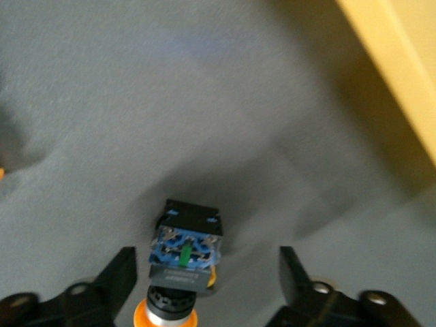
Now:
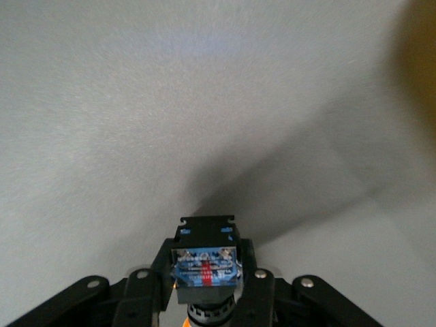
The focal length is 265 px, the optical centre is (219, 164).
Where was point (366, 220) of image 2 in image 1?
[139, 33]
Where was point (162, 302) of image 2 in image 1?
on the gripper
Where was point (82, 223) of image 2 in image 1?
out of view
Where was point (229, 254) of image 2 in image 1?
moved
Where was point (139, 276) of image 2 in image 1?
on the gripper
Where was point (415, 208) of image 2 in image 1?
[198, 12]
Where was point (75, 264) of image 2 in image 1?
out of view
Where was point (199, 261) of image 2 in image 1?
moved
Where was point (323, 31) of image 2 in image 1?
out of view
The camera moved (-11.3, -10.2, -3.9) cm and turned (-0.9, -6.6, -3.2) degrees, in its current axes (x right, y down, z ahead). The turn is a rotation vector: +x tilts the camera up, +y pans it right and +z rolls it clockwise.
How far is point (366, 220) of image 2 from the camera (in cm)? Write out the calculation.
In image 1: (139, 33)
Lens distortion: small
Corrected for the turn = (139, 33) rotated by (0.9, 6.6, 3.2) degrees = (178, 28)
Shift in y = 28 - 220 = -192 px
Pixels from centre = 28 - 164 = -136 px
Depth = (focal length * move down - pixels from centre * move ahead) / shift = (265 * (-10.2) - (-136) * (-3.9)) / (-192) = (-2703 - 530.4) / (-192) = -3233.4 / (-192) = 16.8 cm
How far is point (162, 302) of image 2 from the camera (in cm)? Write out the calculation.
In image 1: it moves with the camera, so can't triangulate
Depth ≈ 12.5 cm
